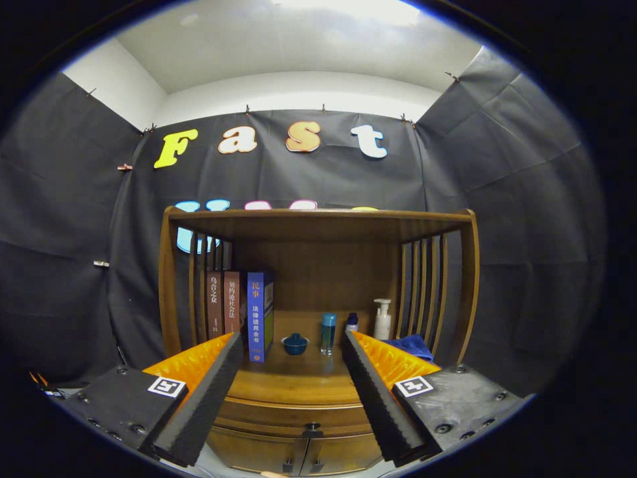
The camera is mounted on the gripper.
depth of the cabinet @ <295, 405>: 27.9 centimeters
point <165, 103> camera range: 123.9 centimeters
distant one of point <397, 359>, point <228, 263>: Point <228, 263>
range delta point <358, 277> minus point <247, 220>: 33.6 centimeters
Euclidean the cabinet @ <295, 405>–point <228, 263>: 54.2 centimeters
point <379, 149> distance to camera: 122.1 centimeters
